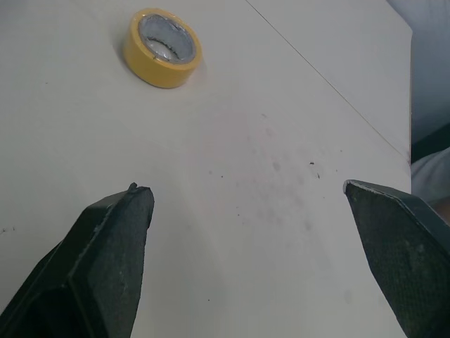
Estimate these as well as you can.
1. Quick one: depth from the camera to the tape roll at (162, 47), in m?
0.173
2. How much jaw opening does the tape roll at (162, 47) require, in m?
0.041
